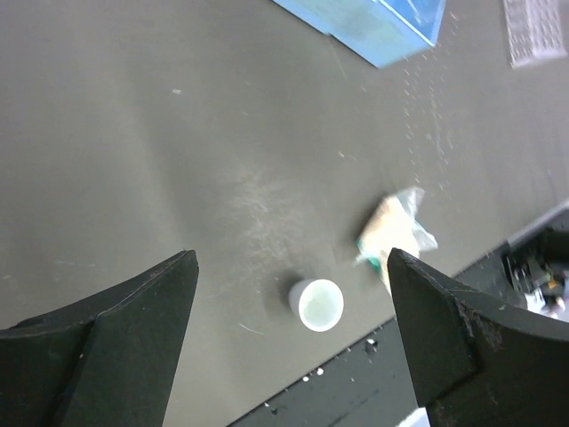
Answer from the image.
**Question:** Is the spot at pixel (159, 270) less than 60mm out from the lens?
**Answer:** No.

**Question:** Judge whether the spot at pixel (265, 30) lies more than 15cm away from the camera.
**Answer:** Yes.

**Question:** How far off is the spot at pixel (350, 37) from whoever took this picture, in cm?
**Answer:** I'd say 33.9cm.

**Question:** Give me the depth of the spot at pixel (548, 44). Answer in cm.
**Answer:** Depth: 53.9cm.

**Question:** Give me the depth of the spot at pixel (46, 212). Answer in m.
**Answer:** The spot at pixel (46, 212) sits about 0.243m away.

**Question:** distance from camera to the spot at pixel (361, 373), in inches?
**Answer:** Somewhere near 14.5in.

